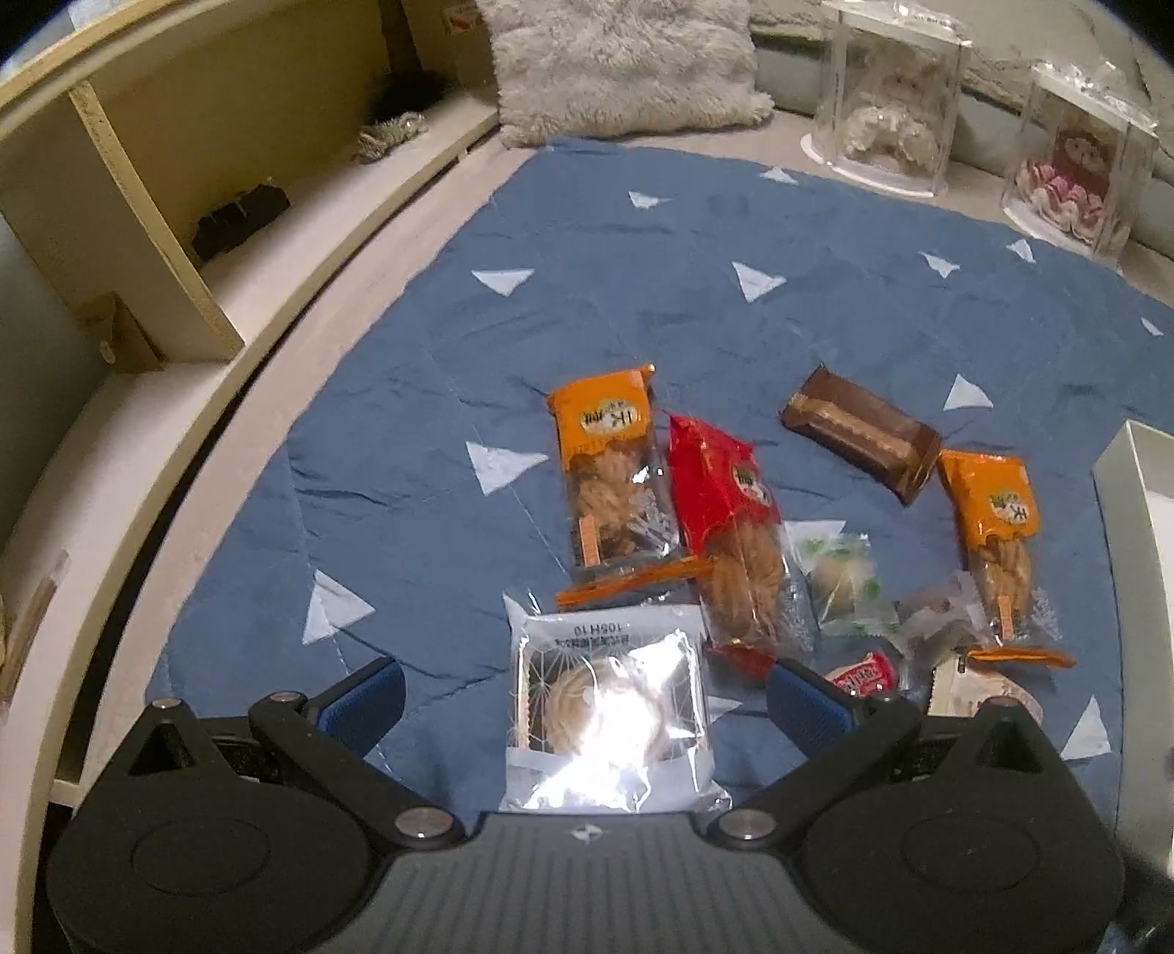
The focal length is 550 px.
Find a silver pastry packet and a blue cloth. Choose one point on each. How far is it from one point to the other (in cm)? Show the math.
Silver pastry packet: at (609, 726), depth ≈ 19.5 cm
Blue cloth: at (373, 498), depth ≈ 27.4 cm
Gap across the image ≈ 15.1 cm
Depth gap = 27.4 - 19.5 = 7.9 cm
Straight-line distance = √(gap across the image² + depth gap²) = √(15.1² + 7.9²) = 17.0 cm
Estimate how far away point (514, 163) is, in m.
0.501
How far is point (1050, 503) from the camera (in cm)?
25.7
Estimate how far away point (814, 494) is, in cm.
27.5
